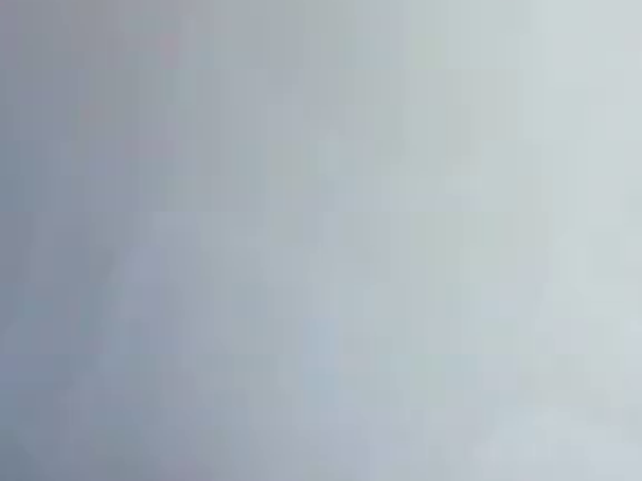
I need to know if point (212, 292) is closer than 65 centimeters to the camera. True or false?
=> True.
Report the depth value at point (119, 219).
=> Approximately 32.7 centimeters.
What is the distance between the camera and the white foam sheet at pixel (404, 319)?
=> Approximately 32.9 centimeters.
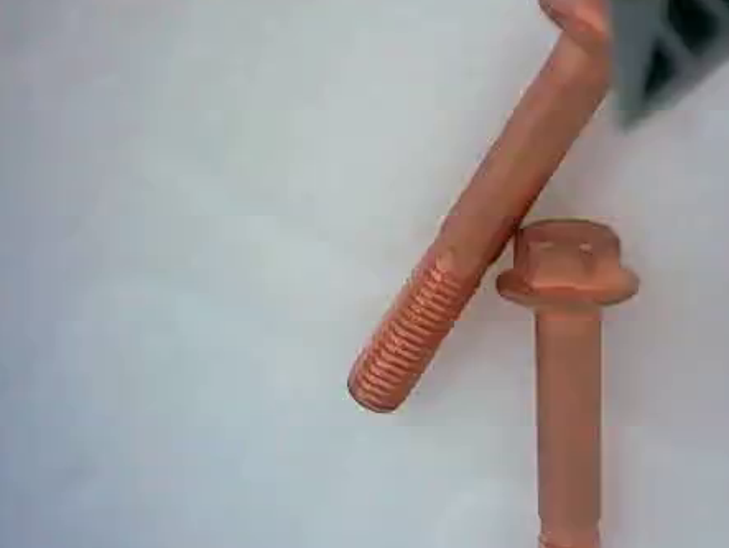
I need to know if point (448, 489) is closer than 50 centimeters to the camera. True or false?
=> True.
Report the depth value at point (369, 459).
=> Approximately 22.0 centimeters.
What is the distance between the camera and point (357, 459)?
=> Approximately 22.0 centimeters.
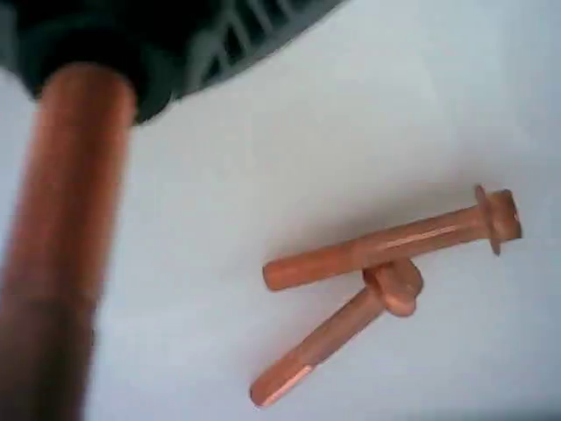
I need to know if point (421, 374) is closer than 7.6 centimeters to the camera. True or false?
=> False.
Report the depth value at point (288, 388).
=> Approximately 17.9 centimeters.
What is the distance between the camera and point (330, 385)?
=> Approximately 18.0 centimeters.
